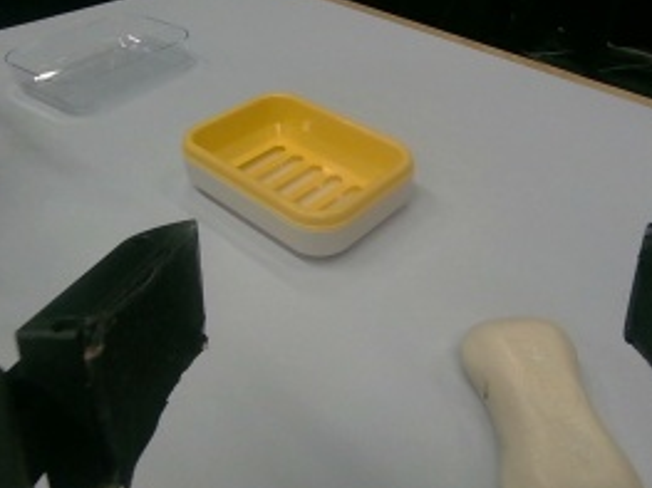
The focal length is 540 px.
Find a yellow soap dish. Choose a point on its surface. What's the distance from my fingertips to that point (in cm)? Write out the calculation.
Where the fingertips would meet: pixel (403, 269), depth ≈ 11.2 cm
Yellow soap dish: pixel (298, 169), depth ≈ 35.1 cm
Forward = object depth - fingertip depth = 35.1 - 11.2 = 23.9 cm
Right of the fingertips ≈ -4.9 cm
Down from the fingertips ≈ -4.7 cm
Total distance = sqrt(forward^2 + right^2 + down^2) = sqrt(23.9^2 + (-4.9)^2 + (-4.7)^2) = 24.8 cm
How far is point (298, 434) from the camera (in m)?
0.226
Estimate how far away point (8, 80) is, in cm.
45.3
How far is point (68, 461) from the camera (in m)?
0.063
